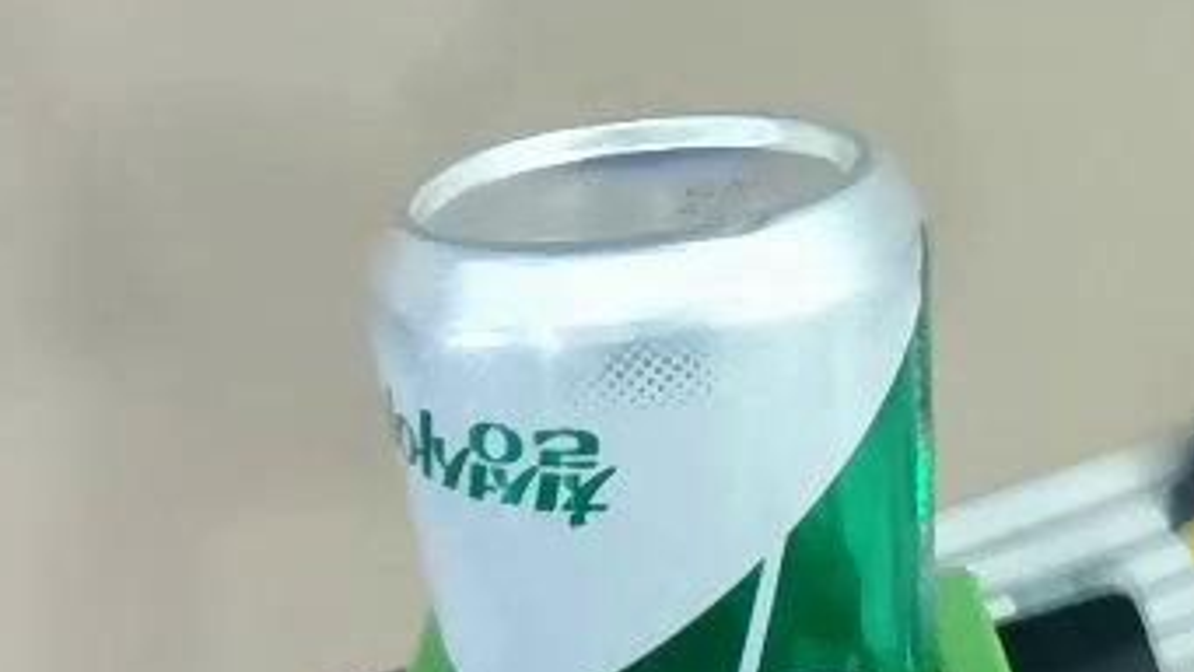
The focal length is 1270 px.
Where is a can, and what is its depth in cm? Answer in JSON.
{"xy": [649, 330], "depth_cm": 9.6}
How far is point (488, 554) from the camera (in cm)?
10.7
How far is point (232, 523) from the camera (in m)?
0.41
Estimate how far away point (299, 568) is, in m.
0.42
